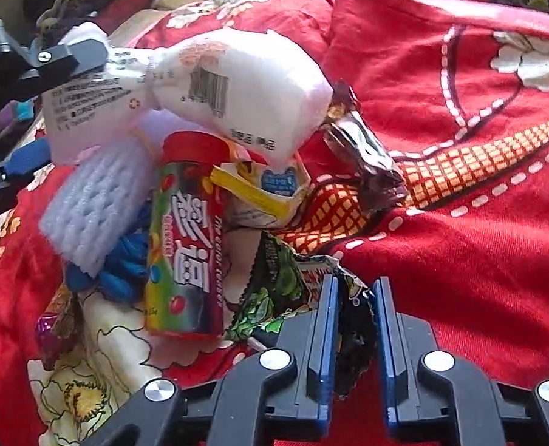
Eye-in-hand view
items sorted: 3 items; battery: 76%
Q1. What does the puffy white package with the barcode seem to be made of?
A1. Thin plastic

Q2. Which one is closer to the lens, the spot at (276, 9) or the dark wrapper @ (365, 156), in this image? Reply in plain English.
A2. I'd say the dark wrapper @ (365, 156).

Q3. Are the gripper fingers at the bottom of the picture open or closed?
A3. They are partly open, with a gap between the two fingers.

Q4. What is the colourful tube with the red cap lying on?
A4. It is lying on a red patterned cloth with pale flowers.

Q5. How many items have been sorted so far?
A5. 3 items have been sorted so far.

